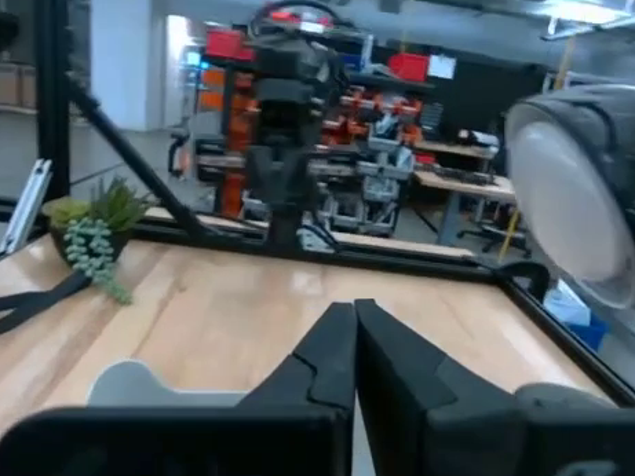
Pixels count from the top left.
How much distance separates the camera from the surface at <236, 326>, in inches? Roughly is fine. 20 in
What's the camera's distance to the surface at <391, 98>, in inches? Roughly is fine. 89 in
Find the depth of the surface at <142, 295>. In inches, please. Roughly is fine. 21 in
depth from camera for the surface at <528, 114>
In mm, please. 253 mm
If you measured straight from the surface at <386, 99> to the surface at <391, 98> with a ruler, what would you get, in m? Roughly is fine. 0.03 m
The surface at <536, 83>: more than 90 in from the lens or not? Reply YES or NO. YES
